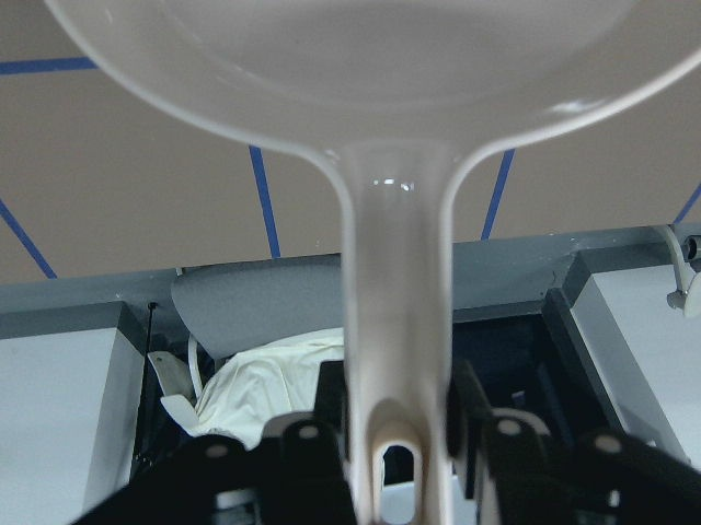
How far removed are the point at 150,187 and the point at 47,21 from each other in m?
0.156

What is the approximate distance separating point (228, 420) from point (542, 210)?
3.439 ft

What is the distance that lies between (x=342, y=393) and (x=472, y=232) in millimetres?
469

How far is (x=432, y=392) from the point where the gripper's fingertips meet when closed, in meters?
0.017

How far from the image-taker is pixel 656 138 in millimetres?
507

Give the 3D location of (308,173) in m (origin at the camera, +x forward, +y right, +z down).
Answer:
(0.479, -0.048, -0.082)

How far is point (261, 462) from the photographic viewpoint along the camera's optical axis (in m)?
0.104

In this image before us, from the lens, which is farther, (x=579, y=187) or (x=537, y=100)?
(x=579, y=187)

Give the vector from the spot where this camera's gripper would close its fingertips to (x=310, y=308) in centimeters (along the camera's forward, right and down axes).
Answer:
(115.5, -13.7, 8.4)

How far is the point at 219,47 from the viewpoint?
7.30 inches

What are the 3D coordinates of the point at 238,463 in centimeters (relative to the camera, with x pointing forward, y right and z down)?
(10.3, -2.5, 4.1)

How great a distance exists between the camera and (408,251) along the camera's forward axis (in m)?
0.145

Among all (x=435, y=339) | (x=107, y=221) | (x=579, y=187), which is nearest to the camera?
(x=435, y=339)

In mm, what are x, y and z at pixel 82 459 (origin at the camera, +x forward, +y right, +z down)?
(1410, -764, 550)

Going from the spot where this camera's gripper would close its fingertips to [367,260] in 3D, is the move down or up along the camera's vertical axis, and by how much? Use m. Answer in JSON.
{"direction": "up", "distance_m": 0.039}

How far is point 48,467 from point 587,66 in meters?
1.645

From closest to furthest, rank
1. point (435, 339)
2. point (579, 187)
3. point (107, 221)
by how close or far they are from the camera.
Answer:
1. point (435, 339)
2. point (107, 221)
3. point (579, 187)

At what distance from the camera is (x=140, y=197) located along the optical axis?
0.475m

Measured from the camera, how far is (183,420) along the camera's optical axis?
51.68 inches

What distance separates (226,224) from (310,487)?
0.458 metres

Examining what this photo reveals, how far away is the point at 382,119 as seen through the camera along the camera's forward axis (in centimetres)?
17.7

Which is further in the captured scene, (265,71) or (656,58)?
(265,71)

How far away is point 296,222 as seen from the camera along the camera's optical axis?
0.526 metres

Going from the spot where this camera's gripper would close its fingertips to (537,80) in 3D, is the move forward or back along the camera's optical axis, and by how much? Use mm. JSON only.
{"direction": "forward", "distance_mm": 25}

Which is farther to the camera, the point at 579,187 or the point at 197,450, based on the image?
the point at 579,187

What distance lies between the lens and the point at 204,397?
4.425 feet

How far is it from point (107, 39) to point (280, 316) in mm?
1201
